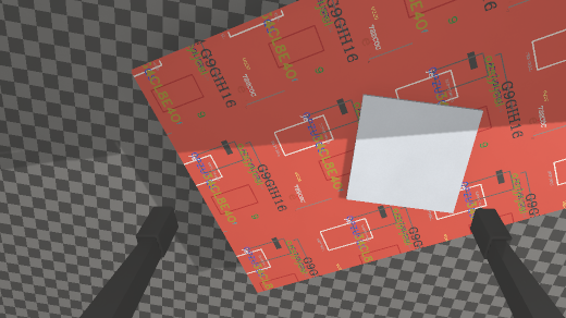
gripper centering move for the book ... right: 4.5 cm, up: 4.2 cm
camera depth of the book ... 18.0 cm
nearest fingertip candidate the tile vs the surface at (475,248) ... the tile
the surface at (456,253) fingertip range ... 16.2 cm
